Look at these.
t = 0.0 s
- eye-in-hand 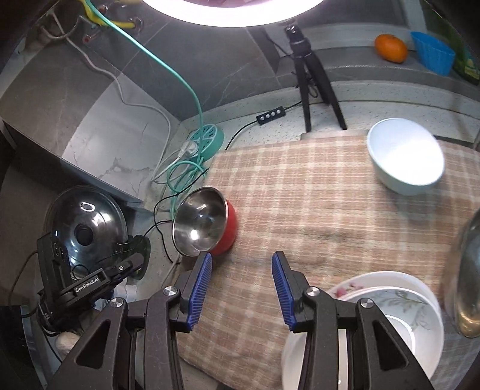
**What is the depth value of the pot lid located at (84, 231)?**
About 39.0 cm.

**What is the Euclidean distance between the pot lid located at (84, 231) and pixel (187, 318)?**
53.7 cm

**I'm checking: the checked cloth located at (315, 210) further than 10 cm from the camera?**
Yes

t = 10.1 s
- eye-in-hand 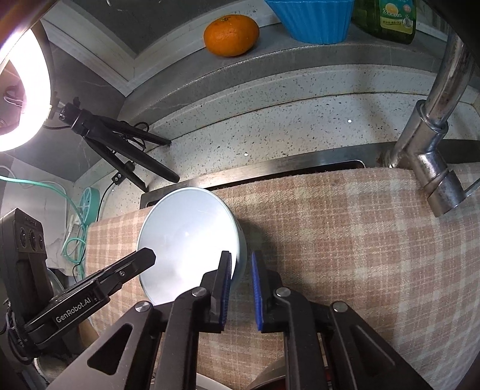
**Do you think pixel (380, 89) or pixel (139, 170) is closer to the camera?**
Pixel (380, 89), I think.

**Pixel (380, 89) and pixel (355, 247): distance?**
My estimate is 24.2 cm.

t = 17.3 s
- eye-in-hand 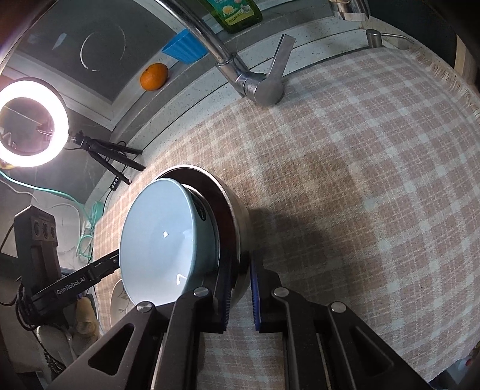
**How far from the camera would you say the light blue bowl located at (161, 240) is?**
Looks like 15.4 cm.

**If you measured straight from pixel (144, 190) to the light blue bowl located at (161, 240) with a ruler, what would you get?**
4.7 cm or so.

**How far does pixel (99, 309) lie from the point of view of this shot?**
Estimated at 36.1 cm.

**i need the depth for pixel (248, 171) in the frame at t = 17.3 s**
Pixel (248, 171) in the frame at t = 17.3 s sits about 20.9 cm away.

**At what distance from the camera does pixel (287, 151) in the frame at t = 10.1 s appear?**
Its depth is about 22.2 cm.

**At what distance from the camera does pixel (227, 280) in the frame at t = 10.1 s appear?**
Its depth is about 8.9 cm.

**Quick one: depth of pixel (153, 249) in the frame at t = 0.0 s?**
Close to 44.8 cm.

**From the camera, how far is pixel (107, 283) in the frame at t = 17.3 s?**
Looks like 34.7 cm.

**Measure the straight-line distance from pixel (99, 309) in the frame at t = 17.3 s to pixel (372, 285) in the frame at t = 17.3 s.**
It comes to 61.9 cm.

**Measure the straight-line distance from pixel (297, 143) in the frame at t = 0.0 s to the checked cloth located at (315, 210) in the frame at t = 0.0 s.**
Close to 13.0 cm.

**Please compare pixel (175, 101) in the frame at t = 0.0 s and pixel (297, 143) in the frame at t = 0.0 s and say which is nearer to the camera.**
That's pixel (297, 143) in the frame at t = 0.0 s.

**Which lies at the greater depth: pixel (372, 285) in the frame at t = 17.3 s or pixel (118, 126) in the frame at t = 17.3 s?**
That would be pixel (118, 126) in the frame at t = 17.3 s.

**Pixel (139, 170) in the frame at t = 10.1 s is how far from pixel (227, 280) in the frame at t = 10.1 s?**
Approximately 34.0 cm.

